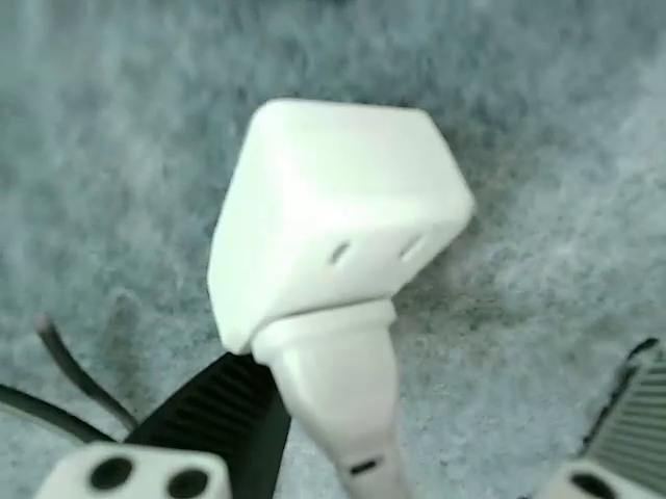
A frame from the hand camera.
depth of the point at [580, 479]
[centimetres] Roughly 7.0 centimetres
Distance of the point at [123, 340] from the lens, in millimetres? Roughly 114 millimetres
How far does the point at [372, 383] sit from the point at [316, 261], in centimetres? Roughly 2.7 centimetres
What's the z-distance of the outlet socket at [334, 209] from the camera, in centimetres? Roughly 6.9 centimetres
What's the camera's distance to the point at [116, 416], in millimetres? Roughly 126 millimetres
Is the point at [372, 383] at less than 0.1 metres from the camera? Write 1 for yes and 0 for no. 1
